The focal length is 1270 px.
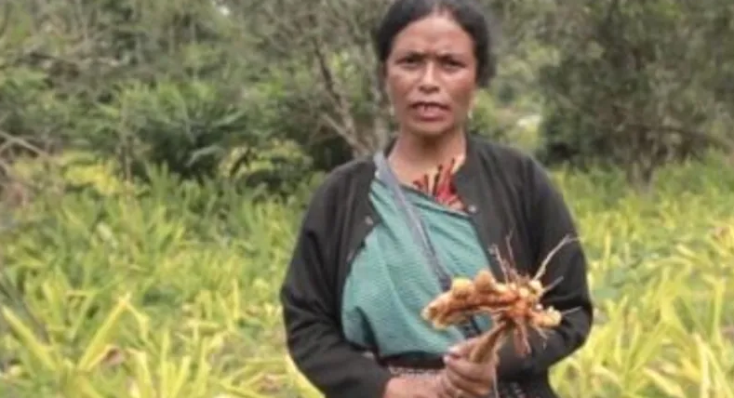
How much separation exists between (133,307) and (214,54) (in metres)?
6.71

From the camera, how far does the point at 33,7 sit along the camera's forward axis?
951 centimetres

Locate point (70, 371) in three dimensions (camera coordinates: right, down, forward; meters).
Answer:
(-0.82, 0.47, 3.53)

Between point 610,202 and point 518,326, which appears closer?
point 518,326

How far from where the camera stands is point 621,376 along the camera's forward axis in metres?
3.78

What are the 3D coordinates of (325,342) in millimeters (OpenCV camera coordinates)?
(-52, 180, 1592)

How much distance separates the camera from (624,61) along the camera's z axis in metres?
10.5

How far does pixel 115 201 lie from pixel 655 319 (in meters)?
4.43

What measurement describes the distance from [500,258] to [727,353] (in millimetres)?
2735

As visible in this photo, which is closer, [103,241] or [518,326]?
[518,326]

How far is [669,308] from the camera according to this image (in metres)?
4.32

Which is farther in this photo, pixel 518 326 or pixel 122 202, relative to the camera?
pixel 122 202

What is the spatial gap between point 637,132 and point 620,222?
3025 millimetres

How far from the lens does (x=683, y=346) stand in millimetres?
3979

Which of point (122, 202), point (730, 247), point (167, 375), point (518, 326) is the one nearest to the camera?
point (518, 326)

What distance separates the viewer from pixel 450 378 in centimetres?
135

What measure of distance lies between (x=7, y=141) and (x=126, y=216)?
3.37 metres

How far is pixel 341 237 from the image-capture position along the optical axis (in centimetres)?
161

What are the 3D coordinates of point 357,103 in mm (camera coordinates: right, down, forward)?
(-70, -726, 9656)

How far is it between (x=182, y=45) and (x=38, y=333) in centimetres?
879

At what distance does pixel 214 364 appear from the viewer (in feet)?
14.5

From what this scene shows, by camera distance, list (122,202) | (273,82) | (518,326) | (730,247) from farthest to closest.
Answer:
(273,82)
(122,202)
(730,247)
(518,326)

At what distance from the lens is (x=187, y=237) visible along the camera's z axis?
795 cm
